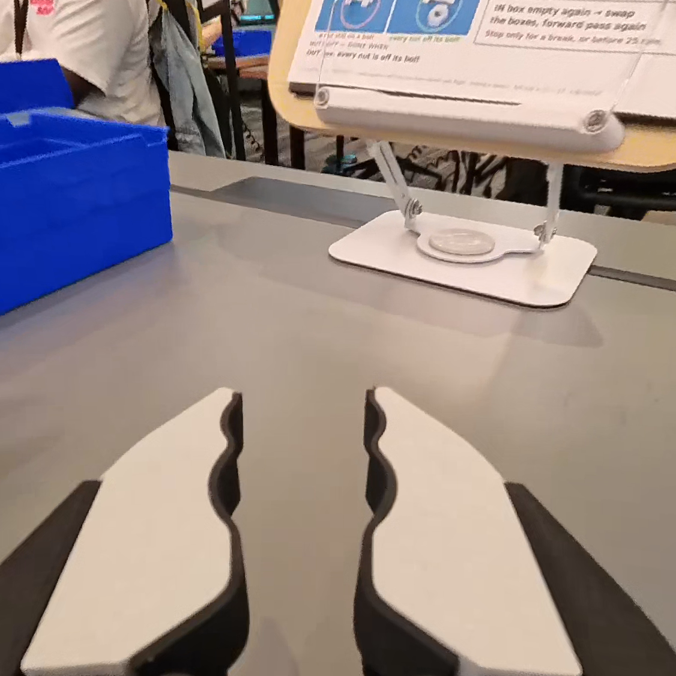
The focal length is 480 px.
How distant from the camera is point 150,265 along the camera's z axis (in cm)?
47.7

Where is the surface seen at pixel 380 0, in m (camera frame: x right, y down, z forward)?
(0.026, -0.235, 0.410)

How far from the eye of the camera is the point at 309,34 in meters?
0.435

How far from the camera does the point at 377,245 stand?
518mm

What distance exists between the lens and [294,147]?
313.0 centimetres

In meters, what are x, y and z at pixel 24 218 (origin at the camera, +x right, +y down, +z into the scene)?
(-0.246, -0.087, 0.383)

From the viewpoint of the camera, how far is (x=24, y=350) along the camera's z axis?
341mm

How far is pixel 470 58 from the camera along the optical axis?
374 millimetres

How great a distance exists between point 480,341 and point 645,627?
0.309m

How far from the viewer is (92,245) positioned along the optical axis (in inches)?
17.57

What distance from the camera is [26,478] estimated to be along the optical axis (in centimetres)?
23.3

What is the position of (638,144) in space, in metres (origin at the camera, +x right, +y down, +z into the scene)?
(0.176, -0.108, 0.331)

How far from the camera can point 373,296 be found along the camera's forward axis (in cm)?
42.7
